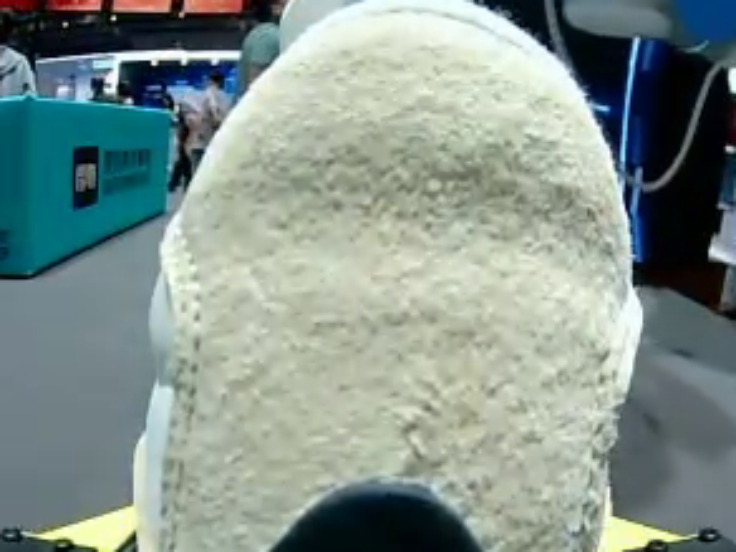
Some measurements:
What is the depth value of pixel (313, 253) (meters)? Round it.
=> 0.06 m
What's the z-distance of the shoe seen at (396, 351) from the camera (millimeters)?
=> 55 mm
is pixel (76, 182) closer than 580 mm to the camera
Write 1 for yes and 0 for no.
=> 1
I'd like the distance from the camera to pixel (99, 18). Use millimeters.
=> 5666 mm
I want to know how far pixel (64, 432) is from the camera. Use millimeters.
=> 174 mm
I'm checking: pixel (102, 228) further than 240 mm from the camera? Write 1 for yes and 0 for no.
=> 1
